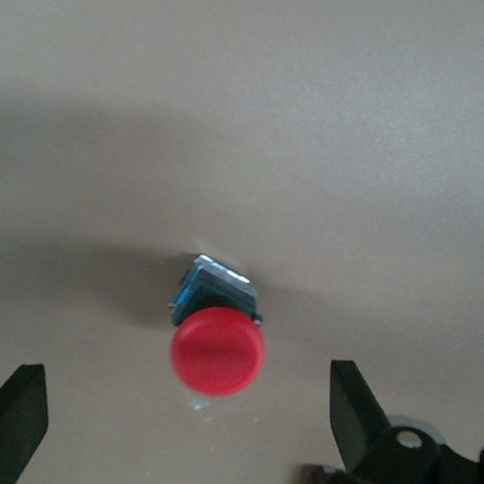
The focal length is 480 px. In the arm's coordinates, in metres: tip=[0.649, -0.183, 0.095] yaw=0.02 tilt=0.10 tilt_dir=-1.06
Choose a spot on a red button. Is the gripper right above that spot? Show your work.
Red button: pixel (217, 350)
Spot straight below the gripper: (191, 335)
Error right in the picture ≈ 0.010 m
Error up in the picture ≈ -0.007 m
Picture right, in the arm's axes = (cos(yaw), sin(yaw)) = (cos(0.02), sin(0.02)) = (1.000, 0.020)
Picture up, in the arm's axes = (-sin(yaw), cos(yaw)) = (-0.020, 1.000)
Move = error right × picture right + error up × picture up = 0.010 × (1.000, 0.020) + (-0.007) × (-0.020, 1.000) = (0.010, -0.007) m
Target = tip + move = (0.649, -0.183) + (0.010, -0.007) = (0.659, -0.190) m
Distance to move = √(0.010² + (-0.007)²) = 0.012 m
Lined up (within 0.02 m)? 0.012 < 0.02, so yes
